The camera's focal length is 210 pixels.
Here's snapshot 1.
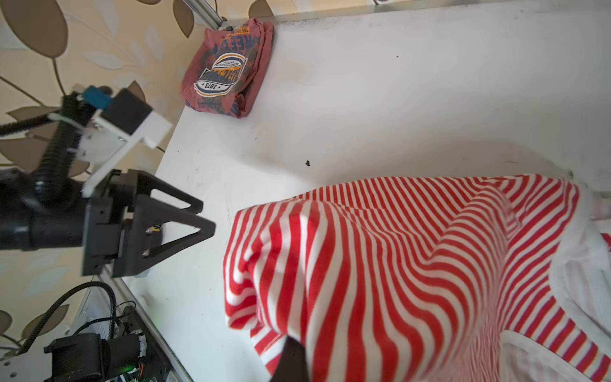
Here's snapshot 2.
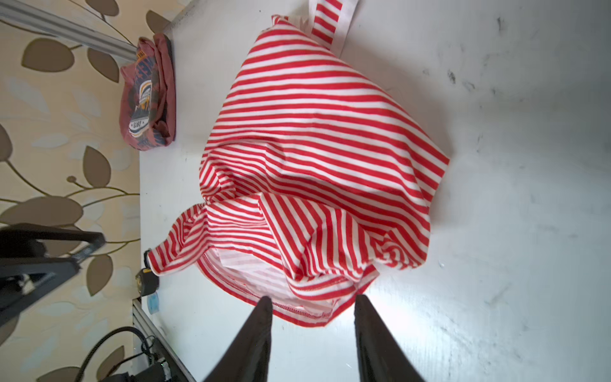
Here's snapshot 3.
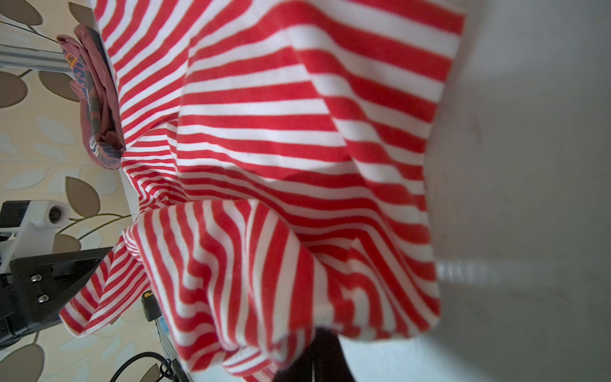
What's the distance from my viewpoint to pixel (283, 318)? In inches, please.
around 2.6 in

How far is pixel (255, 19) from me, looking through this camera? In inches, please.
around 2.7 in

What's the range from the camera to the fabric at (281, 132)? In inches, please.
around 3.1 in

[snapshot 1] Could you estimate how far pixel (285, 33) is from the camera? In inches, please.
around 19.2 in

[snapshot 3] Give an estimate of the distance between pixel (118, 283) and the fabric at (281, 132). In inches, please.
around 10.8 in

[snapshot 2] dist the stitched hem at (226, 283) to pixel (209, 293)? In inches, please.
around 4.8 in

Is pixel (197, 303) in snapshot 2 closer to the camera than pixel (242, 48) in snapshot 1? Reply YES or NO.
YES

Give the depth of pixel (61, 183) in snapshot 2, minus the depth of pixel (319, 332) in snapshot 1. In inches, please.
19.4 in

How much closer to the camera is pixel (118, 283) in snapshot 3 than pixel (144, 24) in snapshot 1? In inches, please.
12.7 in

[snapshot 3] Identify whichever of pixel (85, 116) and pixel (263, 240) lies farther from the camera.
pixel (85, 116)

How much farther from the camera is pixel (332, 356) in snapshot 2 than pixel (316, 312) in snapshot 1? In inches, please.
5.9 in

